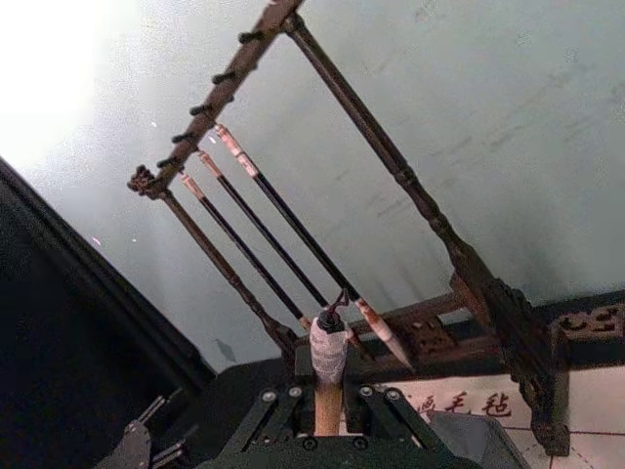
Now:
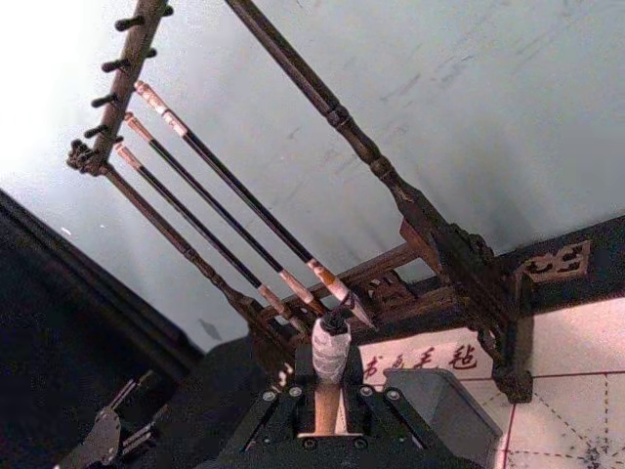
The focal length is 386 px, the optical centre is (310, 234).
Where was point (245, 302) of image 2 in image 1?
[281, 331]
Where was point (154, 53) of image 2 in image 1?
[232, 99]
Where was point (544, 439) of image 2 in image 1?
out of view
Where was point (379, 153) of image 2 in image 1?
[438, 211]
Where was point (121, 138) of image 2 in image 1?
[183, 168]
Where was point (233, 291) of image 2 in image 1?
[271, 319]
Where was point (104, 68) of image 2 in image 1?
[192, 112]
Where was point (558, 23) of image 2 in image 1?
[605, 108]
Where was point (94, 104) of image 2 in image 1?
[174, 139]
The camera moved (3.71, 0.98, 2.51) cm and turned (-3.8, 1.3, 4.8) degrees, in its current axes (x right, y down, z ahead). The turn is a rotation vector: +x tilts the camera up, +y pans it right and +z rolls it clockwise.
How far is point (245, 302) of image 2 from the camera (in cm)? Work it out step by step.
In image 1: (281, 331)
Lens distortion: small
Without the rotation = (281, 331) rotated by (3.8, -1.3, -4.8) degrees = (280, 307)
Disparity in x = 280 - 245 = 35 px
Pixels from centre = 280 - 310 = -30 px
Depth = (focal length * move right - pixels from centre * move ahead) / disparity = (386 * 3.71 - (-30) * 2.51) / 35 = (1432.06 - (-75.3)) / 35 = 1507.36 / 35 = 43.1 cm
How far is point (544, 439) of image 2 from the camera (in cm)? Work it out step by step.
In image 1: out of view, so can't triangulate
Depth by eye ≈ 21.2 cm
